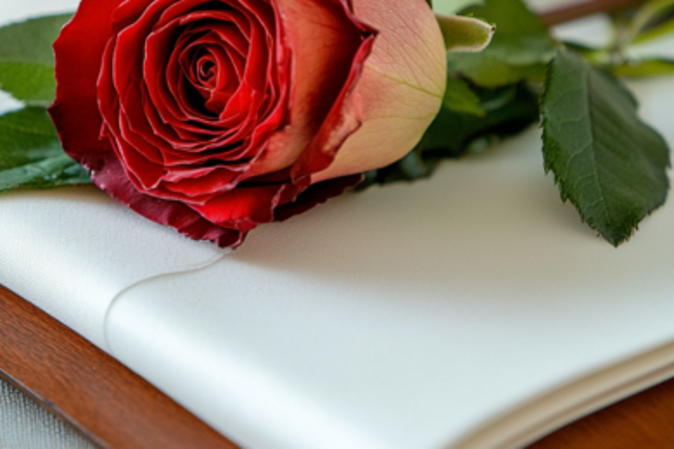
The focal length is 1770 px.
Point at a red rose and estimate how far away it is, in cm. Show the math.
Pixel: (247, 71)
Opposite edges: (54, 123), (431, 16)
Size in pixels = sqrt((431 - 54)**2 + (123 - 16)**2) = 392 px
Physical size ~ 7.1 cm
Depth = focal length * physical size / size in pixels = 1770 * 7.1 / 392 = 32.1 cm
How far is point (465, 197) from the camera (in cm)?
34.5
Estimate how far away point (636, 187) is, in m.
0.34
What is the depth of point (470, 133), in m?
0.35
